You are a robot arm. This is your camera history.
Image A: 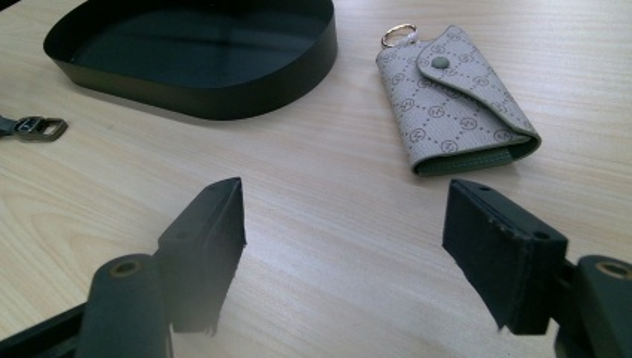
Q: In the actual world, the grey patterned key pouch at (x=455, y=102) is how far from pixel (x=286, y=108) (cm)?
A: 11.4
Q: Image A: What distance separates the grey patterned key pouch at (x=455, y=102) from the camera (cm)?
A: 18.2
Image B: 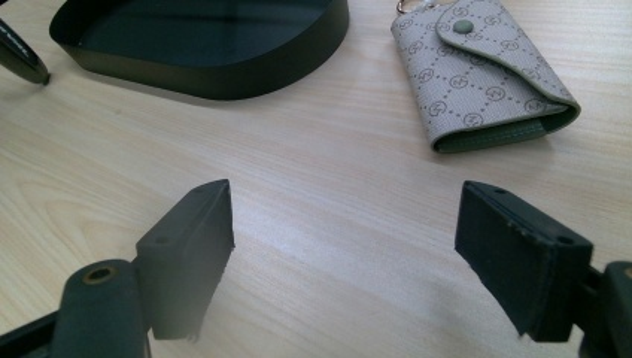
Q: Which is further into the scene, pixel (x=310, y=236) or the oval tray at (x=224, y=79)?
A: oval tray at (x=224, y=79)
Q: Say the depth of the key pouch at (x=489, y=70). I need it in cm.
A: 16.1
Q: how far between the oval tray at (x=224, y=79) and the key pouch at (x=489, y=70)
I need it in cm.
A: 15.6
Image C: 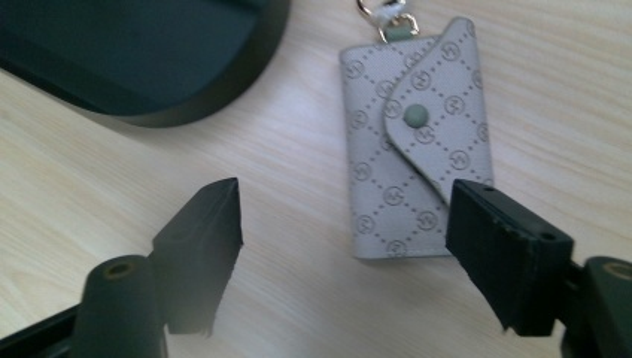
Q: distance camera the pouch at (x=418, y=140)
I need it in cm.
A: 13.9
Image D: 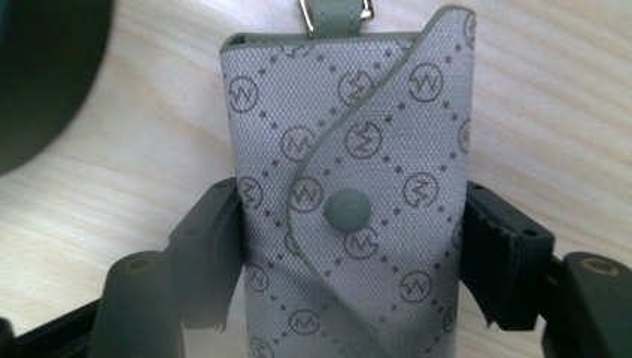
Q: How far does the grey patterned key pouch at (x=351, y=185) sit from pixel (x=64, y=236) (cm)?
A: 10.4
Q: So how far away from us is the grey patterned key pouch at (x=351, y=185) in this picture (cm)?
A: 6.9
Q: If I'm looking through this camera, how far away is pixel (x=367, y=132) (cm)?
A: 6.6
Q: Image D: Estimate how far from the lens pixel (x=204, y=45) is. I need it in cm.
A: 9.4
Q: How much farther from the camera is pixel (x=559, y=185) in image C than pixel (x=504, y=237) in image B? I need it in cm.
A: 7.9
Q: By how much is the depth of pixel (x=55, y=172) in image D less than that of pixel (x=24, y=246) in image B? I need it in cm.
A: 9.0
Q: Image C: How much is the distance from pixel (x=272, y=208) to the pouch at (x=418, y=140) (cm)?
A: 8.3
